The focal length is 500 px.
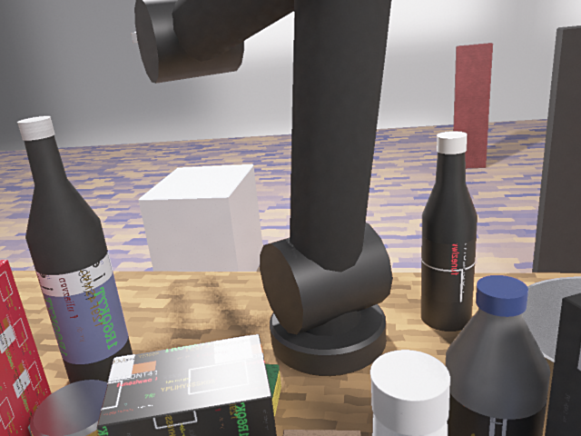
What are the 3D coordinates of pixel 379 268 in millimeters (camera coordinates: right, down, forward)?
(95, 54, 546)

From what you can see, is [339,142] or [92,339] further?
[92,339]

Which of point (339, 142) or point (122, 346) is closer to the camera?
point (339, 142)

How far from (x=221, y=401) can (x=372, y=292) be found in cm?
29.5

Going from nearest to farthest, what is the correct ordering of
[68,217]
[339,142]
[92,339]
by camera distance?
[339,142], [68,217], [92,339]

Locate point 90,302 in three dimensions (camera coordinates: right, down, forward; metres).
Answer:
(-0.210, 0.089, 0.516)

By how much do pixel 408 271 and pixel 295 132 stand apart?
1.84m

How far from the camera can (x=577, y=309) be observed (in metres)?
0.28

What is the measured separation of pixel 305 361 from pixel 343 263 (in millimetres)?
117

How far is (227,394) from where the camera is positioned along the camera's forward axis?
29.1 centimetres

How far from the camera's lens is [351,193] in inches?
18.81

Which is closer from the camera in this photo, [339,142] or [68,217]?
[339,142]

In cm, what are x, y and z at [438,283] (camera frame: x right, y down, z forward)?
(17.2, 7.6, 59.0)

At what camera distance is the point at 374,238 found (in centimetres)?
55.5

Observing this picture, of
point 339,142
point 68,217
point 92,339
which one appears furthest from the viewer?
point 92,339

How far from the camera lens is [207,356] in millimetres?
326

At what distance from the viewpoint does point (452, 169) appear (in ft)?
1.80

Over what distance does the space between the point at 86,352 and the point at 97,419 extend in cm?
8.9

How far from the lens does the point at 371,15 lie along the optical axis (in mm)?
393

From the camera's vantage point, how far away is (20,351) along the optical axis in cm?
47.8

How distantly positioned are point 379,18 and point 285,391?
14.71 inches

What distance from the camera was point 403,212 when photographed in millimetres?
2838

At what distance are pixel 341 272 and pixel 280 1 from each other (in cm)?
27.0
